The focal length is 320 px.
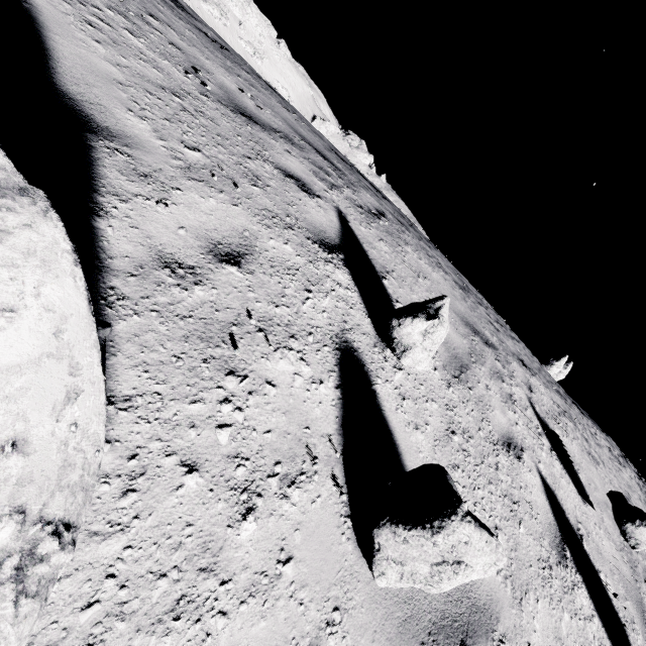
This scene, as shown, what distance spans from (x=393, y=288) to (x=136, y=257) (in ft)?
9.35

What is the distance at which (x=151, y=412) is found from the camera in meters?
1.45

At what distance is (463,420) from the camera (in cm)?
341

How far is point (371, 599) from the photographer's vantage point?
1733 millimetres

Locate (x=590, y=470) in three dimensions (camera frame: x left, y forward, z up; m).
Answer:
(-4.96, 5.98, -2.74)

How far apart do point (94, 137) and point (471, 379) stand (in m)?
4.36

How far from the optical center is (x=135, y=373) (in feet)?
4.87

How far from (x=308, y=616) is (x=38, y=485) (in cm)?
128

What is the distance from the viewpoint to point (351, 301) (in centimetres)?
302

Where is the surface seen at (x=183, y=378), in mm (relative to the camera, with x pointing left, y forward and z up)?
(700, 1617, -275)

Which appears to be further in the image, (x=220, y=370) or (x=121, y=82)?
(x=121, y=82)

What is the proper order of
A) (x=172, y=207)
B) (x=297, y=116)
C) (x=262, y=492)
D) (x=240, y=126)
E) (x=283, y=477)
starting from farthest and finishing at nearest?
(x=297, y=116) → (x=240, y=126) → (x=172, y=207) → (x=283, y=477) → (x=262, y=492)

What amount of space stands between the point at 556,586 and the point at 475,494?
1.30 m

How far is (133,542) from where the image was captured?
47.7 inches

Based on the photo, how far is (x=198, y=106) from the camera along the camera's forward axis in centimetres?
320

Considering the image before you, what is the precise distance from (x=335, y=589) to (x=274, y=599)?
364 millimetres

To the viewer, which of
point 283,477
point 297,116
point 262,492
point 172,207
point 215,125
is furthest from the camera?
point 297,116

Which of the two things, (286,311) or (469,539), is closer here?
(469,539)

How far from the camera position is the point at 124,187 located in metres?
1.92

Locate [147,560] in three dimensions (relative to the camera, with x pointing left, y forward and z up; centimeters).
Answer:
(66, 121, -89)

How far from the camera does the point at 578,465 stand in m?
5.58

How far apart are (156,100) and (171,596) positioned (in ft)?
11.0

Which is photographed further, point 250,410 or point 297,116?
point 297,116
